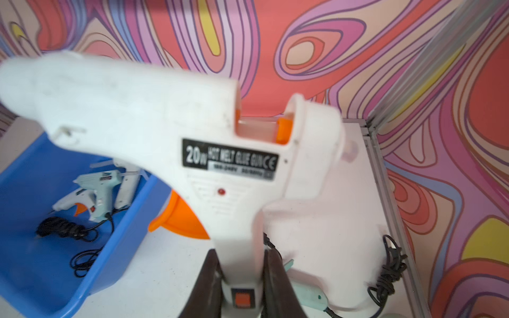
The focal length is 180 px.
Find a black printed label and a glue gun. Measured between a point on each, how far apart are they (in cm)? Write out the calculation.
Black printed label: pixel (220, 158), depth ≈ 5.1 cm
Glue gun: pixel (101, 182), depth ≈ 43.0 cm
Gap in the image plane ≈ 34.5 cm
Depth gap = 43.0 - 5.1 = 37.9 cm
Straight-line distance = √(gap in the image plane² + depth gap²) = √(34.5² + 37.9²) = 51.3 cm
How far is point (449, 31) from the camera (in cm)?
33.4
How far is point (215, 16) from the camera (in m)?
0.366
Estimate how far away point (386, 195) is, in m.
0.454
